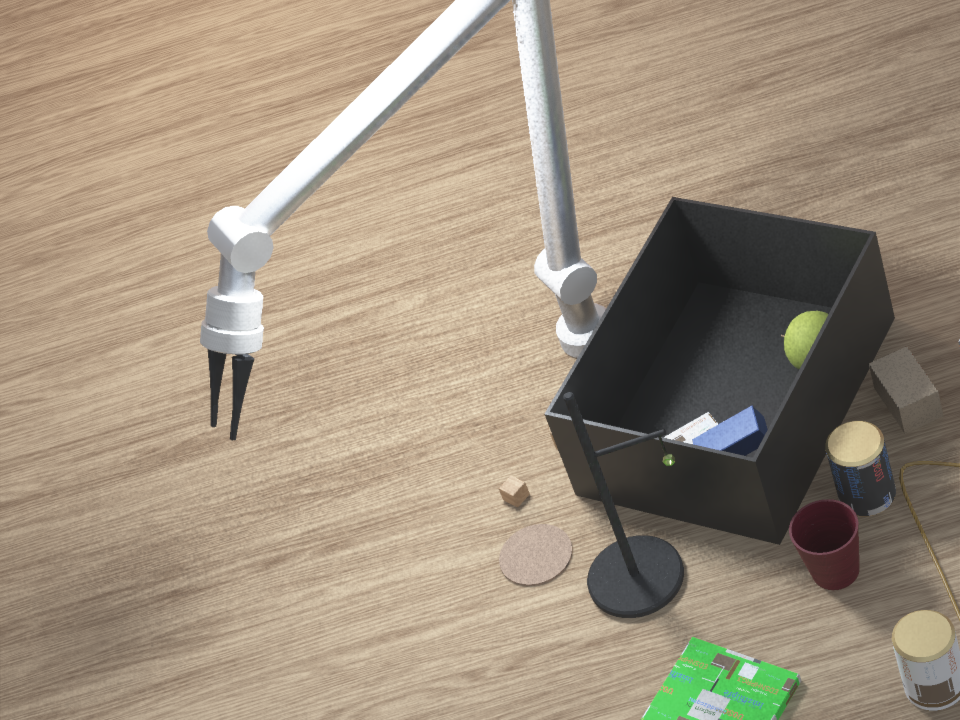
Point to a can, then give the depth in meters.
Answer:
[861,467], 3.139 meters

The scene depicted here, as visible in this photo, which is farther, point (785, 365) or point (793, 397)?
point (785, 365)

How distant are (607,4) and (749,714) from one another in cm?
140.7

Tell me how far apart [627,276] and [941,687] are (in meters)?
0.732

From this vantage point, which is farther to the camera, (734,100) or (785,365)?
(734,100)

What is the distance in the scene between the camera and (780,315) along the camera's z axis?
3.481 metres

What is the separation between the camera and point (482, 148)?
388.2 centimetres

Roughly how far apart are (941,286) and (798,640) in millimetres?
601

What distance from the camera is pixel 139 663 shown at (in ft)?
11.083

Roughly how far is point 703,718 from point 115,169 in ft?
5.034

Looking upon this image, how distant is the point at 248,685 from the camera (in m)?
3.303

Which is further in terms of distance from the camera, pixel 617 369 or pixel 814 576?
pixel 617 369

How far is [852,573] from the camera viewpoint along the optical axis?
3136 millimetres

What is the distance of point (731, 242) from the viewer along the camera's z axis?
11.348ft

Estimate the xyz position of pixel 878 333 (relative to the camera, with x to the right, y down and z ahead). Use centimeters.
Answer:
(53.5, -3.6, 338.3)

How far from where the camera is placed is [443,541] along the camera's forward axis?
3377 mm

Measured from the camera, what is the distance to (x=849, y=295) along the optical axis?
3267mm

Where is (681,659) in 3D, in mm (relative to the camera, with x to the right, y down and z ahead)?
(250, 372, 3127)
